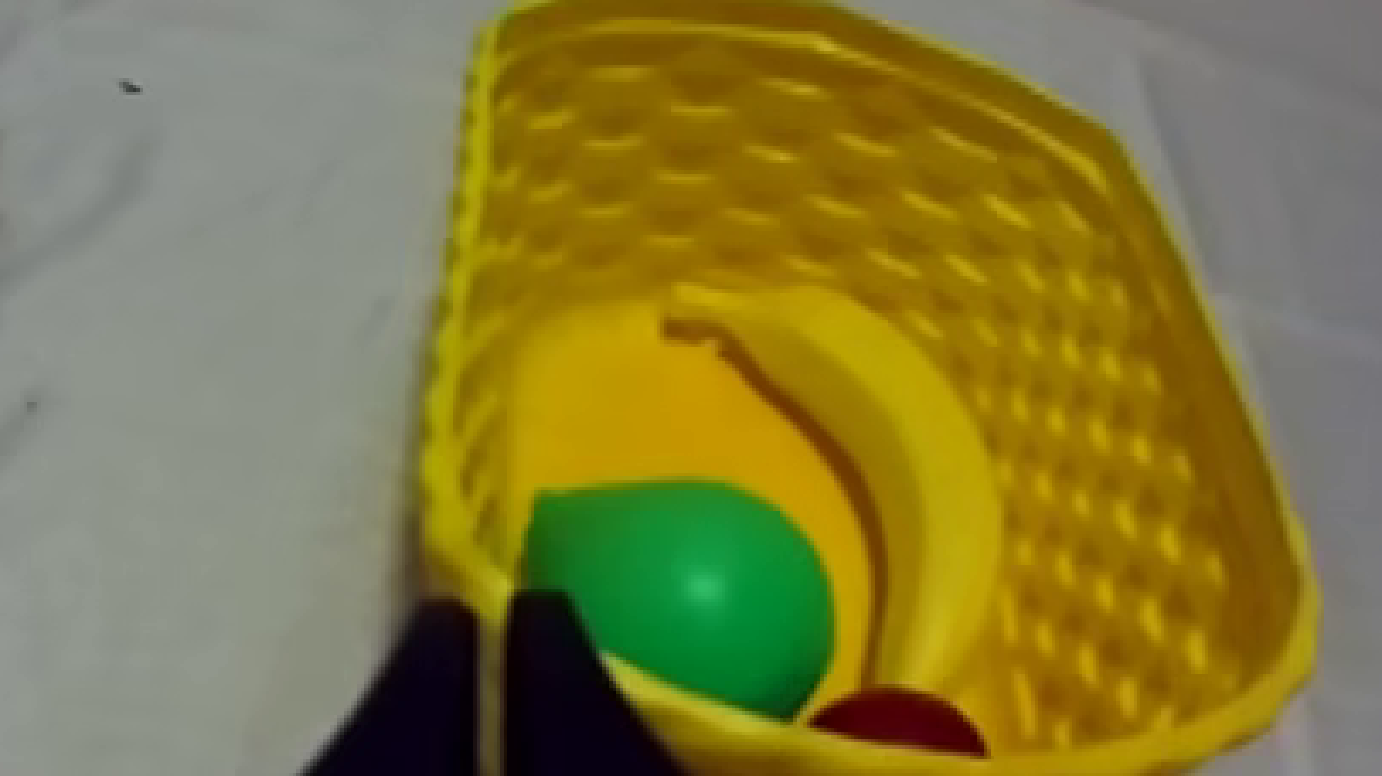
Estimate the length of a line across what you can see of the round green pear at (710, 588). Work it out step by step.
True span ≈ 6.9 cm
Opposite edges: (530, 528), (831, 628)
Span in the image = √((831 - 530)² + (628 - 528)²) = 317 px
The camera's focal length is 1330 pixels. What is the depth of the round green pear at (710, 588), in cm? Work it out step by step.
Distance = focal length × true span / span in the image = 1330 × 6.9 / 317 = 28.9 cm
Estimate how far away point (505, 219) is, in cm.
33.2
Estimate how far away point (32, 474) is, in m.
0.32
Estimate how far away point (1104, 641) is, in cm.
28.9
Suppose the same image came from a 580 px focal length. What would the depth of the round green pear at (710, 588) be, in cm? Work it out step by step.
Distance = focal length × true span / span in the image = 580 × 6.9 / 317 = 12.6 cm
